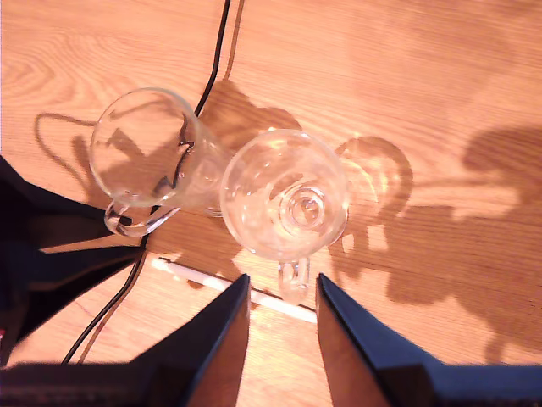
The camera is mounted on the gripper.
1. distance from the point at x=159, y=231 to the point at x=383, y=108?
(a) 20.0 cm
(b) 29.9 cm
(a) 20.0 cm
2. please estimate depth for the point at x=305, y=307
(a) 28.3 cm
(b) 50.7 cm
(a) 28.3 cm
3. From the camera, how far is the point at x=159, y=231?
(a) 14.8 cm
(b) 31.4 cm
(b) 31.4 cm
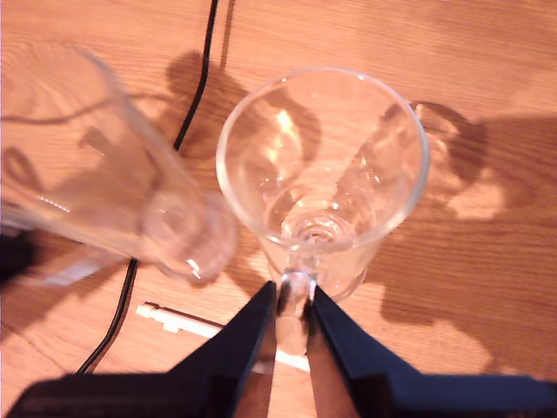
4. distance from the point at x=444, y=73 to the point at x=110, y=317?
(a) 14.7 cm
(b) 27.2 cm
(c) 7.9 cm
(b) 27.2 cm
5. please estimate depth for the point at x=110, y=317
(a) 58.9 cm
(b) 27.2 cm
(b) 27.2 cm
6. From the camera, how far is the point at x=246, y=374?
(a) 8.0 cm
(b) 15.0 cm
(c) 4.3 cm
(d) 28.0 cm
(a) 8.0 cm
